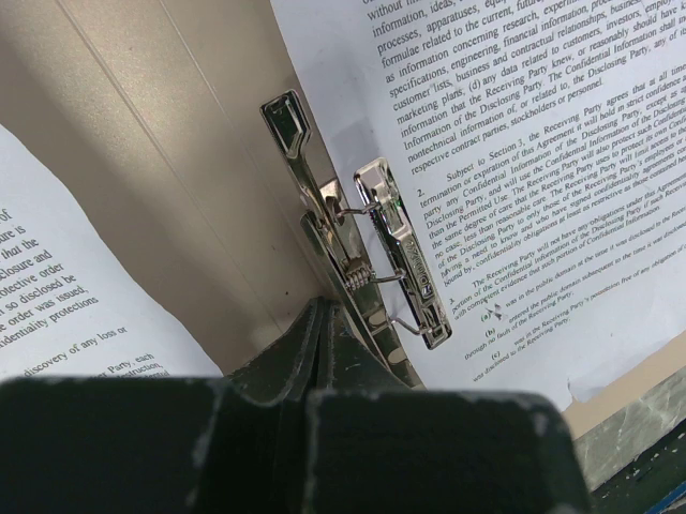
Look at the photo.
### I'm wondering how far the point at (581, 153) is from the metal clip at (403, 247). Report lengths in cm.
The distance is about 8.8 cm.

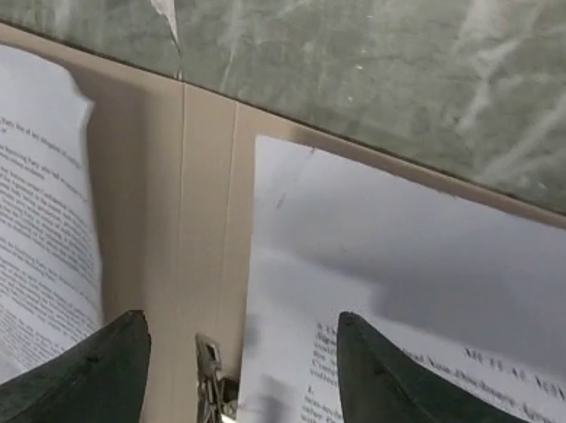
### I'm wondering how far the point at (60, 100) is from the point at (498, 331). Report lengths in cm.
The distance is about 17.0 cm.

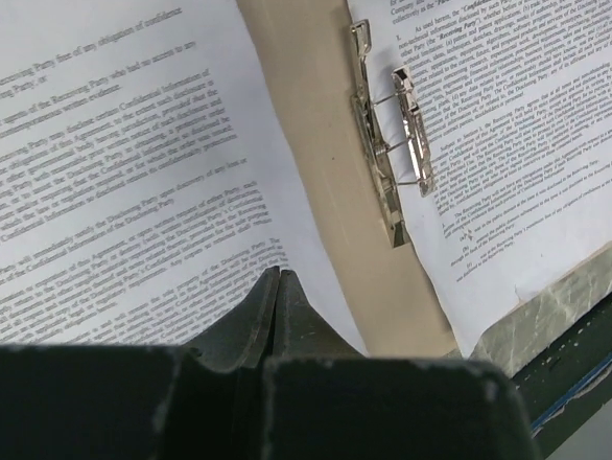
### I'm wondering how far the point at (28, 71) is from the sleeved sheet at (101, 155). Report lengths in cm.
The distance is about 4.2 cm.

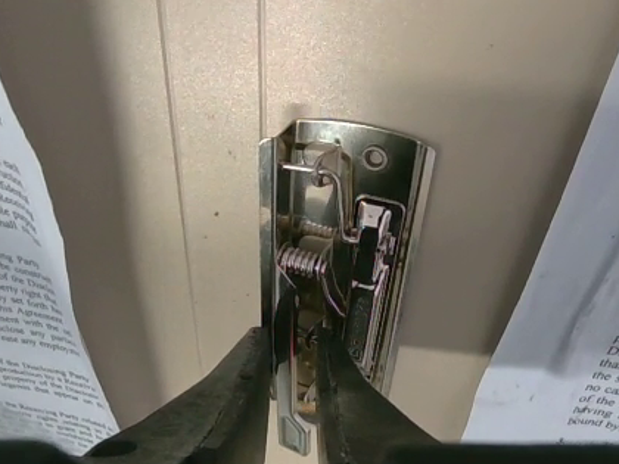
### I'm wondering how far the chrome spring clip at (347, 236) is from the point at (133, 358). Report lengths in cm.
The distance is about 8.8 cm.

